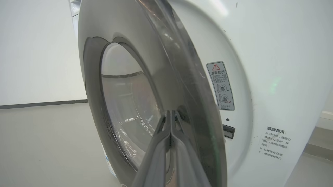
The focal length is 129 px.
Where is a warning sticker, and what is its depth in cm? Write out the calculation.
Pixel: (220, 85)
Edge pixels: (214, 62), (228, 110)
Span in pixels = sqrt((228 - 214)**2 + (110 - 62)**2) = 50 px
True span ~ 8.4 cm
Distance from the camera = focal length * true span / span in pixels = 129 * 8.4 / 50 = 21.7 cm
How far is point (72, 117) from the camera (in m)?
1.24
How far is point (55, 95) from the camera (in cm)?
139.4
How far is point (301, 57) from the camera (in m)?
0.13
